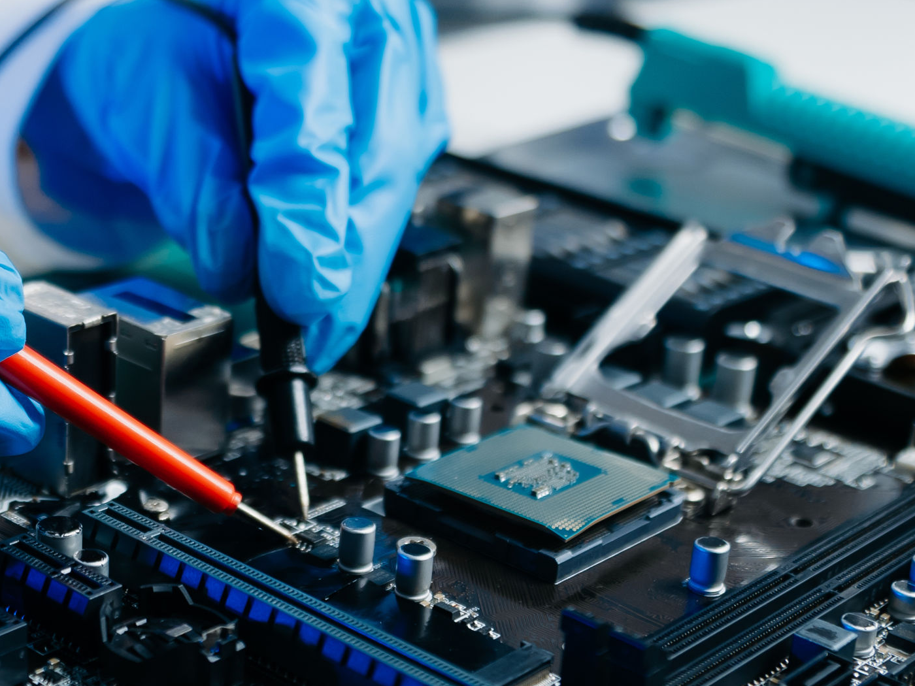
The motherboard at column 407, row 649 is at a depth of 41.1 centimetres.
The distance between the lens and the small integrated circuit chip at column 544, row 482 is 46.7 centimetres.
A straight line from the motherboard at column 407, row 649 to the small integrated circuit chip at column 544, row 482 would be 7.1 centimetres long.
